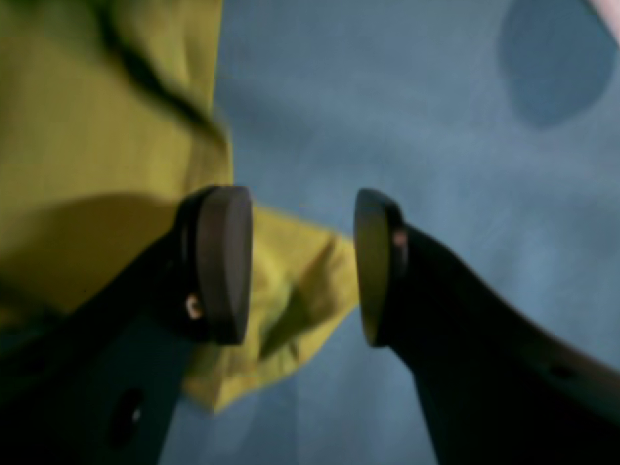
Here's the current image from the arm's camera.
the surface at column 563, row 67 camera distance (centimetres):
18.8
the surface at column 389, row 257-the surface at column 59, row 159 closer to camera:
surface at column 389, row 257
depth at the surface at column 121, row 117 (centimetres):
14.8
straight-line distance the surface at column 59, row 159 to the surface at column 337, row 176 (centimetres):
11.7
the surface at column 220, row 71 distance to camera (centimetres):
15.6
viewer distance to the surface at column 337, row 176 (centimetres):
16.9
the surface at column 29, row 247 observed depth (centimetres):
14.1
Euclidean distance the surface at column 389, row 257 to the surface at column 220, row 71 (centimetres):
11.9
